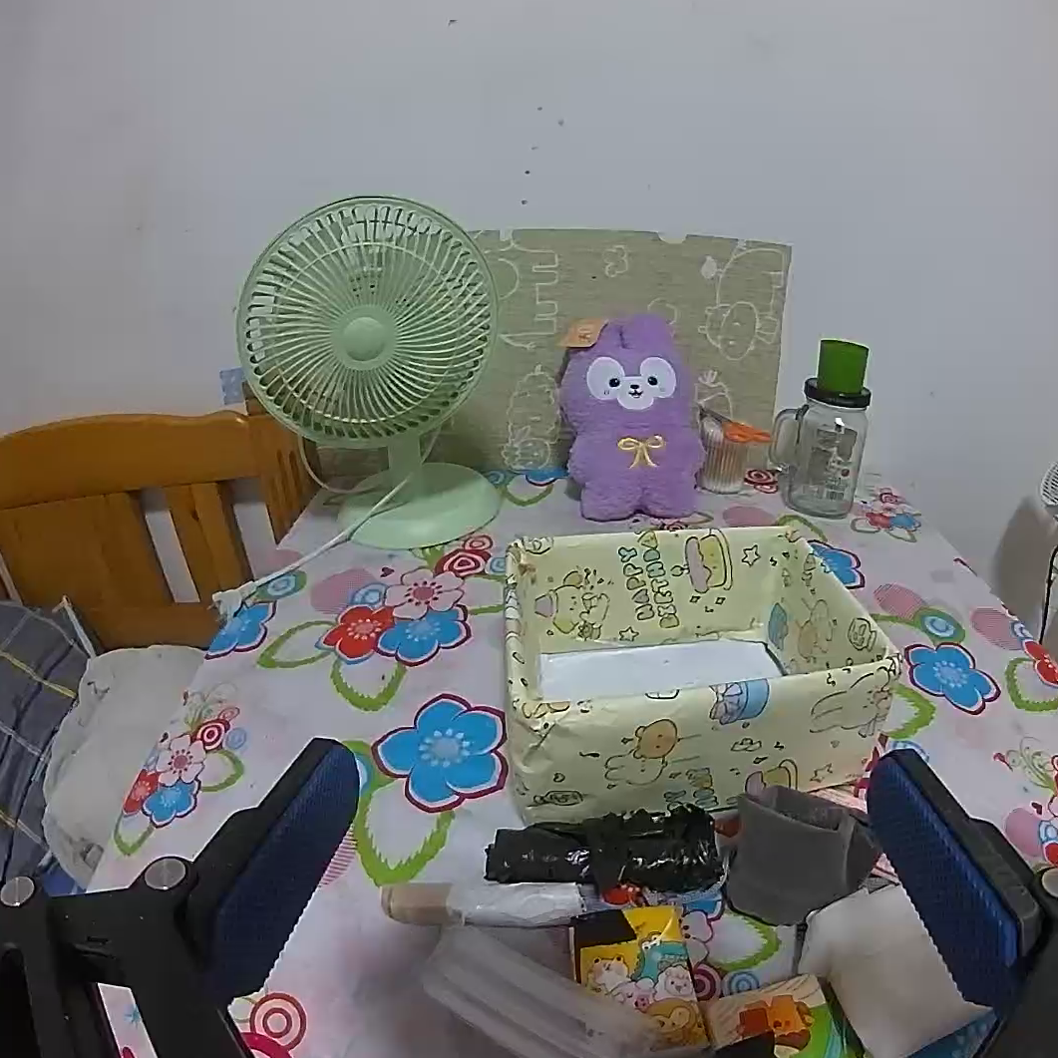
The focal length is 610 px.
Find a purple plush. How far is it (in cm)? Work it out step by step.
Location: (627, 391)
Opposite edges: (575, 431), (693, 408)
Span in pixels = √((693 − 575)² + (431 − 408)²) = 120 px
Real span ≈ 12.5 cm
Depth = focal length × real span / span in pixels = 610 × 12.5 / 120 = 63.5 cm
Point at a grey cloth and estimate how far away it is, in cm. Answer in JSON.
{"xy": [804, 850], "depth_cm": 24.6}
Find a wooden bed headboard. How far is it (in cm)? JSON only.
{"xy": [101, 557], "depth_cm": 68.8}
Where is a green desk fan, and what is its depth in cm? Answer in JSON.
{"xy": [366, 314], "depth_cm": 41.0}
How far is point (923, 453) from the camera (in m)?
0.766
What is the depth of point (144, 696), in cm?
47.8
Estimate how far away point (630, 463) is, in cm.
59.6
